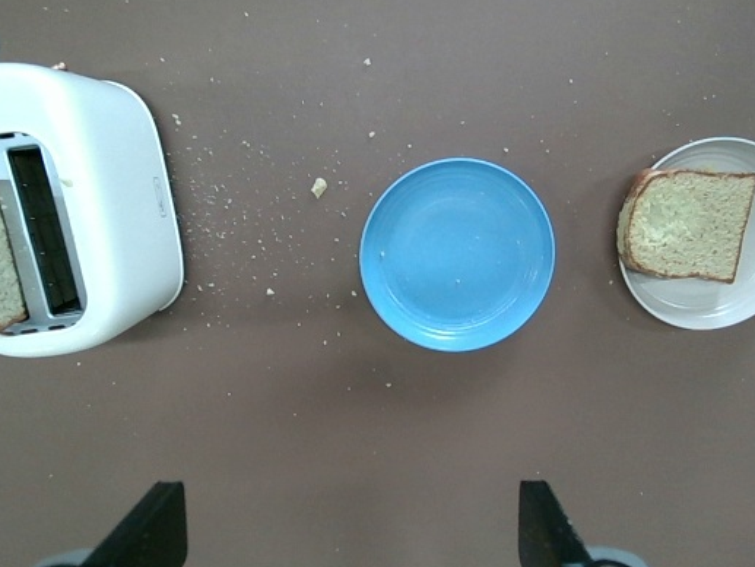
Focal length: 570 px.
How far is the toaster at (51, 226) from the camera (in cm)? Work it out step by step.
Physical size ≈ 21.7 cm
Endpoints: (19, 63), (76, 351)
Apparent size = √((76 − 19)² + (351 − 63)²) = 294 px
Depth = focal length × physical size ÷ apparent size = 570 × 21.7 ÷ 294 = 42.1 cm
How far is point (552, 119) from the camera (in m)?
0.57
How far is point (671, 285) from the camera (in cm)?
59.8
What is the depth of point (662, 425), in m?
0.64
